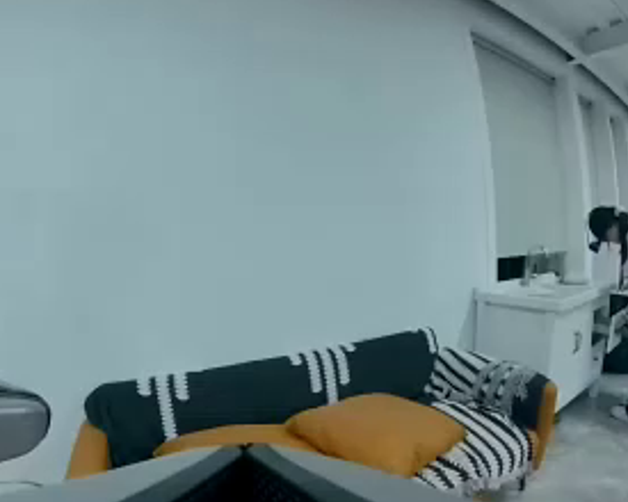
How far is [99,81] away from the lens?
1104mm

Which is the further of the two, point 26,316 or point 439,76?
point 439,76

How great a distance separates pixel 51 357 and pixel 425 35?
8.305 ft

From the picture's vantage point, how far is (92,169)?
108.1cm

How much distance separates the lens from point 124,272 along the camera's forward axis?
111.1 centimetres

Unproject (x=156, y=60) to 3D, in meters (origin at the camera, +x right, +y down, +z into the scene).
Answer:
(-0.596, -0.779, 1.213)

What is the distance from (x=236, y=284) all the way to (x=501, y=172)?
211.2 cm

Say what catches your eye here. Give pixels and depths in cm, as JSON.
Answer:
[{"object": "sofa", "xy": [124, 411], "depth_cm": 100.0}, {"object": "striped cushion", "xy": [480, 450], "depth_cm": 108.8}, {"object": "orange cushion", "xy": [382, 430], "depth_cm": 95.9}, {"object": "dark patterned backrest", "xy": [256, 382], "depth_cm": 122.8}]

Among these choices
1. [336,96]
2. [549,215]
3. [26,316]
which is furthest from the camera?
[549,215]

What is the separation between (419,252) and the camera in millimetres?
1770

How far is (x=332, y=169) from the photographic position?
1549mm

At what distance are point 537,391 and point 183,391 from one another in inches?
54.67

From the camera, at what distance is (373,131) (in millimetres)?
1683

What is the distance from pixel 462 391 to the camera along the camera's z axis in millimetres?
1481

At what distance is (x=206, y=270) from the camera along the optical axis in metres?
1.25

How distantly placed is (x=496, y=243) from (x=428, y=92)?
43.46 inches

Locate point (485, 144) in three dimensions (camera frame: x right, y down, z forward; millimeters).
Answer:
(1091, -681, 2129)

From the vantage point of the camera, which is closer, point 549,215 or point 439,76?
point 439,76
